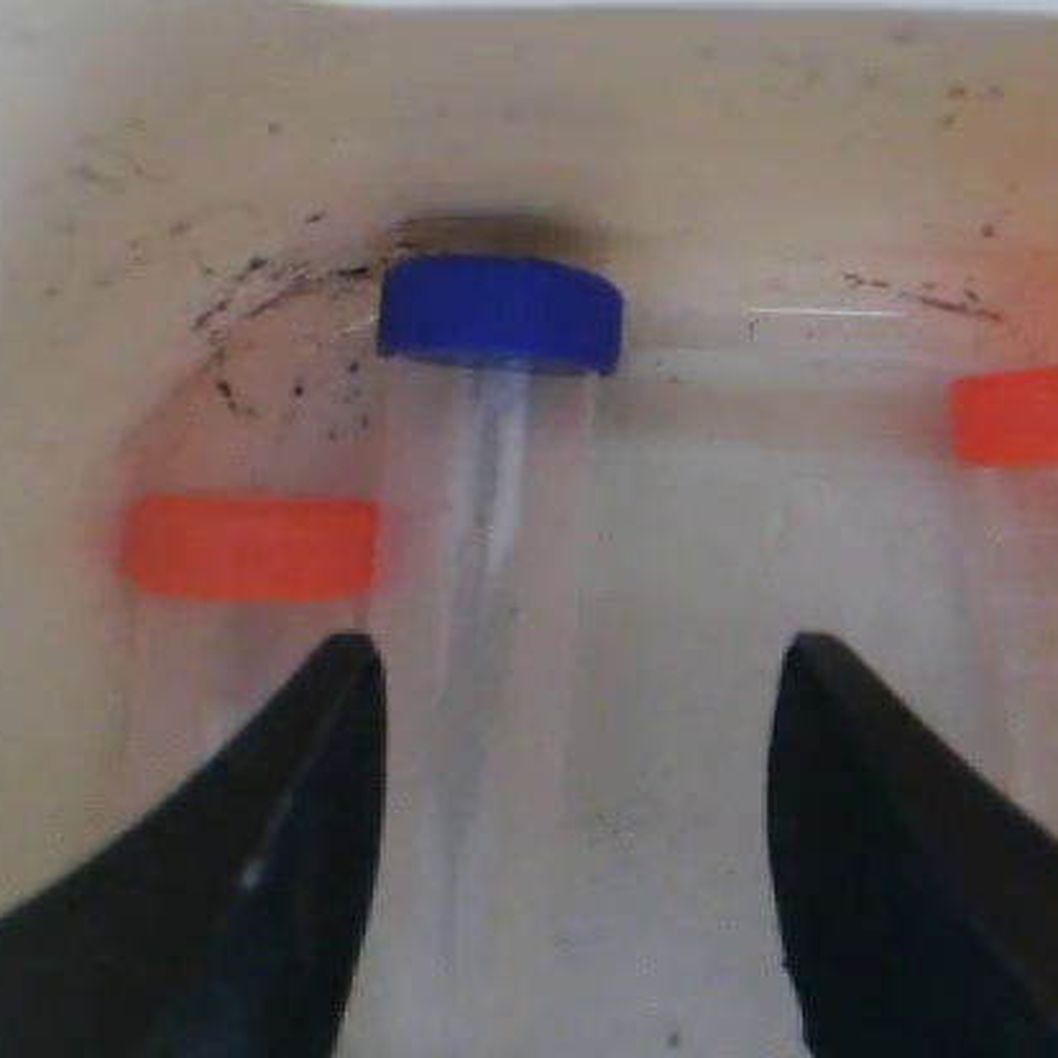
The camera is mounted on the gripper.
- What would the blue cap measure tip to tip? Report lengths in m.
- 0.033m
- For my lab report, what is the width of the blue cap? Report lengths in m.
- 0.014m
